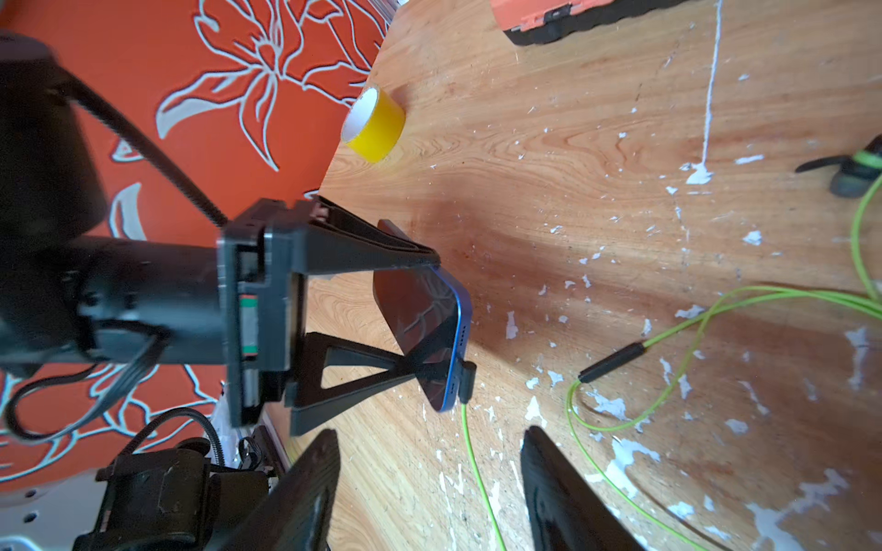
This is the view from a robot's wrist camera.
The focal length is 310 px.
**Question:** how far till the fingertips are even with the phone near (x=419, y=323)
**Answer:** 9.7 centimeters

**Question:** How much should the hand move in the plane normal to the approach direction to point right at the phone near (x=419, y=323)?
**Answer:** left 0.9 centimeters / down 2.8 centimeters

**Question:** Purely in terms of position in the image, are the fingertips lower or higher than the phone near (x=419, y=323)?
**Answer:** lower

